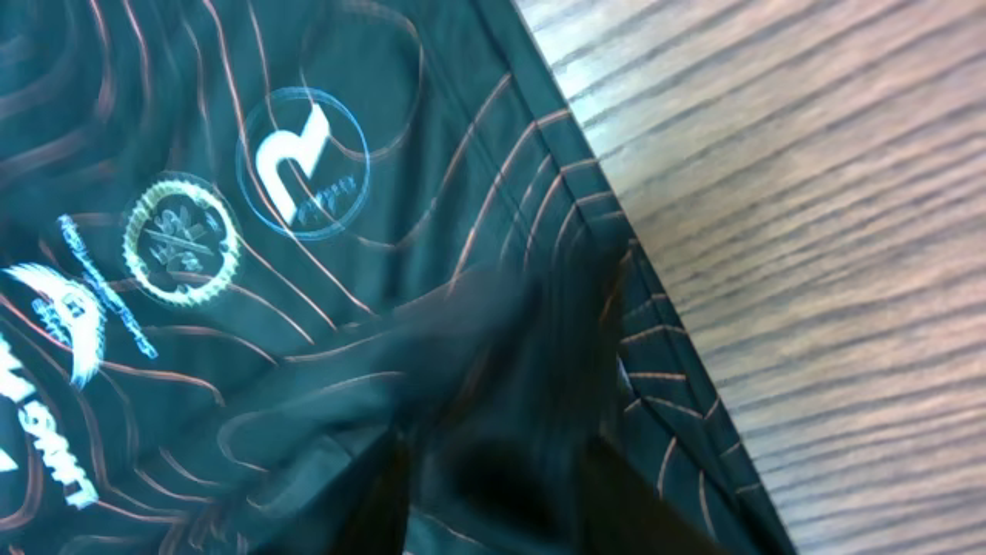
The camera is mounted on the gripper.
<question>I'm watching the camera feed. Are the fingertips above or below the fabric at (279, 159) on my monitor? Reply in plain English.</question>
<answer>In the picture, the fingertips are below the fabric at (279, 159).</answer>
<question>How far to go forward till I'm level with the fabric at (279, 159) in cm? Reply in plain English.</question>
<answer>The approach depth from the fingertips to the fabric at (279, 159) is about 8.8 cm.</answer>
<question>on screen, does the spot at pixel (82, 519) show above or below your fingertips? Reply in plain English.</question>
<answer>The spot at pixel (82, 519) appears below the fingertips in the photo.</answer>
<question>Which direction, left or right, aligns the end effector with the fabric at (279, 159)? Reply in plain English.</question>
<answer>With the gripper as reference, the fabric at (279, 159) sits to the left.</answer>
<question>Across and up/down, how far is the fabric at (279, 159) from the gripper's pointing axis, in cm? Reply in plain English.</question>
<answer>The in-plane displacement from the gripper axis to the fabric at (279, 159) amounts to 6.7 cm left and 3.9 cm up.</answer>
